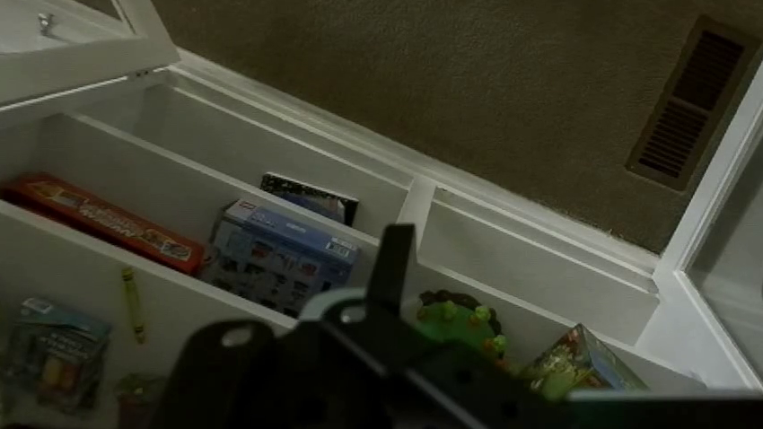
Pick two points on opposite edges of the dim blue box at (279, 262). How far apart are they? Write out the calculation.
Real size ≈ 18.8 cm
Endpoints: (214, 235), (339, 287)
Size in the image = √((339 - 214)² + (287 - 235)²) = 135 px
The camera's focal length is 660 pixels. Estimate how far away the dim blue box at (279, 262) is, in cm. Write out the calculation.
Distance from the camera = focal length × real size / size in the image = 660 × 18.8 / 135 = 91.9 cm
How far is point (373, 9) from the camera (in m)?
1.284
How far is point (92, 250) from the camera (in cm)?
69.0
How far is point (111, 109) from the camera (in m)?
1.157
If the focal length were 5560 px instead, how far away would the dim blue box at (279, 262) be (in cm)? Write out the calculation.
Distance from the camera = focal length × real size / size in the image = 5560 × 18.8 / 135 = 774.3 cm
